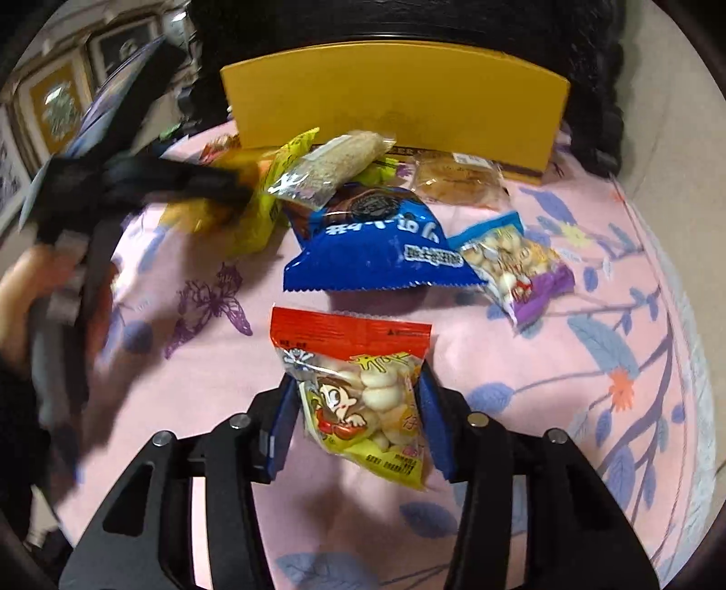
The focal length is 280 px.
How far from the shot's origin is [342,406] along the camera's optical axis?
0.09 meters

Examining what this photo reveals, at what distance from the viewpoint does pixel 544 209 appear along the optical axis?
0.663 ft

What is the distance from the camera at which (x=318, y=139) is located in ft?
0.80

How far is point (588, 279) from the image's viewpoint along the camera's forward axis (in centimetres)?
15.5

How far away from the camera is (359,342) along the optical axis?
107 mm

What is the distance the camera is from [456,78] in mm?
164

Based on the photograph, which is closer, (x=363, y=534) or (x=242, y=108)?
(x=363, y=534)

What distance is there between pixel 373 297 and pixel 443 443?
0.10 metres

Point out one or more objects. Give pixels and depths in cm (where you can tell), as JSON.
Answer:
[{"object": "purple-edged puff packet", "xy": [517, 263], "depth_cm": 14.4}, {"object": "blue bag", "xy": [377, 245], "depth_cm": 12.7}, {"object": "clear rice bar", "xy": [336, 168]}, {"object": "yellow box", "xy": [395, 95], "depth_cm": 19.2}]

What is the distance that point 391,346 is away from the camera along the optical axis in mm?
110

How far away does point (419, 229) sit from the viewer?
13.9 centimetres

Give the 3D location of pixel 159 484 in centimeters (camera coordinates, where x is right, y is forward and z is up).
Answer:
(-4.9, 4.3, -4.6)

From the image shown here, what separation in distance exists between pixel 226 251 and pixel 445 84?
0.22 meters

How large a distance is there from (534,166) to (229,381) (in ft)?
0.99

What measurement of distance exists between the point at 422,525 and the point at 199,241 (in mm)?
241

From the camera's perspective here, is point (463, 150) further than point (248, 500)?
Yes

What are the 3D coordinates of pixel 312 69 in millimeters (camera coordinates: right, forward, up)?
(-41, 181, 199)

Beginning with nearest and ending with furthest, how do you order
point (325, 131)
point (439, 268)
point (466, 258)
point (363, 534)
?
point (363, 534), point (439, 268), point (466, 258), point (325, 131)
